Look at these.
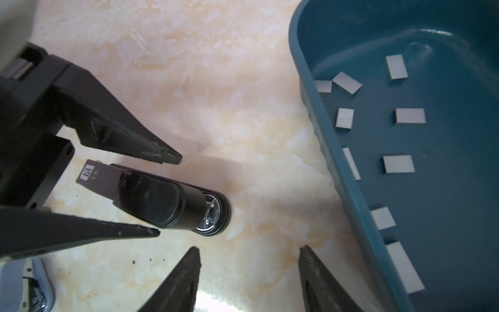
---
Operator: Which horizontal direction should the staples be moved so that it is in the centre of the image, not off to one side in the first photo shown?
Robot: left
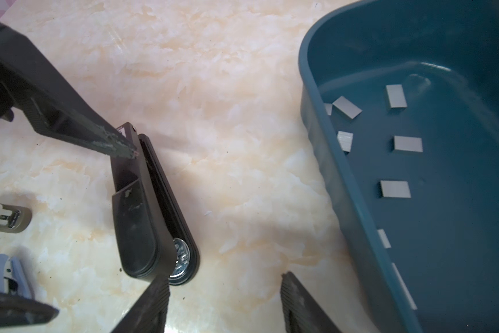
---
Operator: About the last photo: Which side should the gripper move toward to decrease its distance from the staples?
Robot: right
